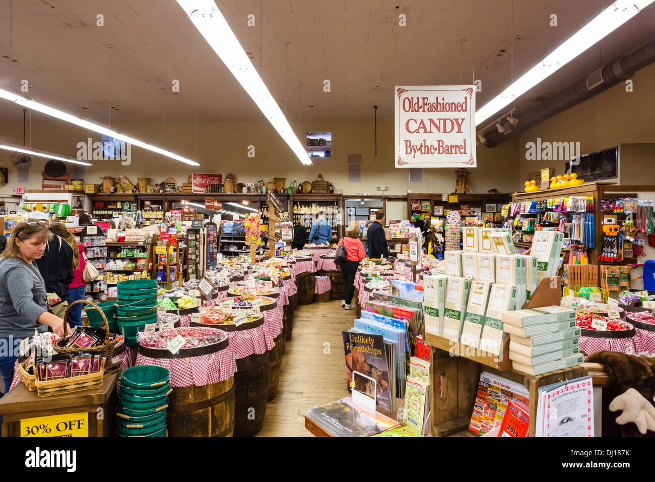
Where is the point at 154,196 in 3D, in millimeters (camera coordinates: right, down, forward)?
(-5778, -1472, 12422)

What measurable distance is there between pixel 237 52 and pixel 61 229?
335cm

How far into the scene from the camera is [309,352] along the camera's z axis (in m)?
5.38

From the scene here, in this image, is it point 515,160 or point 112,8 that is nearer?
point 112,8

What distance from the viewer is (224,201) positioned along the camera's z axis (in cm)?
1279

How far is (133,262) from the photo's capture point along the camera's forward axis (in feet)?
26.3

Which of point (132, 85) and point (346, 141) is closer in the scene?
point (132, 85)

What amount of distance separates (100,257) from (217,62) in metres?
4.79

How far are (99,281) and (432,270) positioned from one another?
684 cm

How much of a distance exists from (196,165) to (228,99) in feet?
9.38

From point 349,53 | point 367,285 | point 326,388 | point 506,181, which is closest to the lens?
point 326,388

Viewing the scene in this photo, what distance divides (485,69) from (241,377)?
26.6 feet

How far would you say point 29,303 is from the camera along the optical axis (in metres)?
2.61

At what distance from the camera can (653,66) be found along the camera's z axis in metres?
6.59

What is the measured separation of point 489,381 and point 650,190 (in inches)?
233

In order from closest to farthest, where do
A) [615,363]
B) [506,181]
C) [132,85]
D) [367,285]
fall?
[615,363] → [367,285] → [132,85] → [506,181]

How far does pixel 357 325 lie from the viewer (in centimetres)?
211

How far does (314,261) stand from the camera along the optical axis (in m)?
8.95

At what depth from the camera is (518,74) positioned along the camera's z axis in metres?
8.39

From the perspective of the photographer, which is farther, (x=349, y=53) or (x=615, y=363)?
(x=349, y=53)

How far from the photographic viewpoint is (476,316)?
1.69 metres

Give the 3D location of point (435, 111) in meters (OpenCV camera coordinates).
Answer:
(1.23, -1.49, 4.27)

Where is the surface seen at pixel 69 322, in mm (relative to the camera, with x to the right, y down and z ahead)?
(-3335, 1057, 4805)
